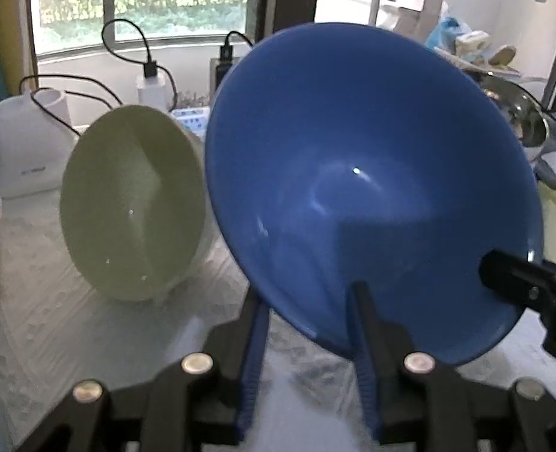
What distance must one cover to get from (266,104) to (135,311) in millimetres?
154

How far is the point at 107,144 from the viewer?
23.1cm

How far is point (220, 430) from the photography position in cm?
7.2

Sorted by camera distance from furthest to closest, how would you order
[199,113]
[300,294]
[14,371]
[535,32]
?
[535,32]
[199,113]
[14,371]
[300,294]

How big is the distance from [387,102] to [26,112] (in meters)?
0.334

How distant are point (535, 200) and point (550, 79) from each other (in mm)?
987

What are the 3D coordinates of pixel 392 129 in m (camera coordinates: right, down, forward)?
(0.067, -0.057, 0.204)

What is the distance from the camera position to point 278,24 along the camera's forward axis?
0.464m

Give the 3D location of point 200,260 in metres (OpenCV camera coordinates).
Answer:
(-0.045, 0.020, 0.211)

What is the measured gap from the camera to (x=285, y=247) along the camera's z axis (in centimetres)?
16.8

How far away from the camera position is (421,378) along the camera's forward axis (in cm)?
7.4

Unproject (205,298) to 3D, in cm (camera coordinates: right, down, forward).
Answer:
(-4.8, 4.8, 23.9)

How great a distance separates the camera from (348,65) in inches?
7.32

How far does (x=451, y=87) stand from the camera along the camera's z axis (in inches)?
7.22

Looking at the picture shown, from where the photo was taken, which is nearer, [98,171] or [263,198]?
[263,198]

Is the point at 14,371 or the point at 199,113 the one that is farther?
the point at 199,113

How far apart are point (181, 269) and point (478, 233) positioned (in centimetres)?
17.5

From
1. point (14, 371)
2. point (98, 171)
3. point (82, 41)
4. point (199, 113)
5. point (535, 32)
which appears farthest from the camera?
point (535, 32)

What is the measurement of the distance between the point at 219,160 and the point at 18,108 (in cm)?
31.3

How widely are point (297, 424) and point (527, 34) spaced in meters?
2.512

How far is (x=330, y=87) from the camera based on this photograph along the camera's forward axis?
189 mm

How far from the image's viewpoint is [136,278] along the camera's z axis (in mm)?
233
